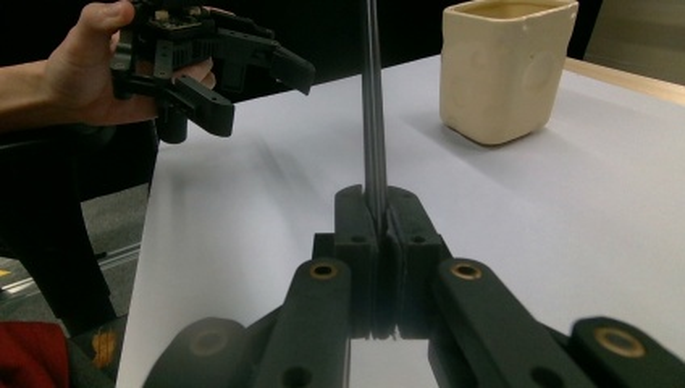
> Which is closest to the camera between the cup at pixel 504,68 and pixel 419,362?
pixel 419,362
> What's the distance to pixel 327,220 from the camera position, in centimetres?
about 26.6 centimetres
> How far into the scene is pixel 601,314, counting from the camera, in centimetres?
about 17.9 centimetres
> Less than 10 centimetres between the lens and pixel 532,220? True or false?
false
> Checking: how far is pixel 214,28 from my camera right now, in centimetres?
about 26.8 centimetres
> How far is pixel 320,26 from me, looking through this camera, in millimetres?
about 759 millimetres
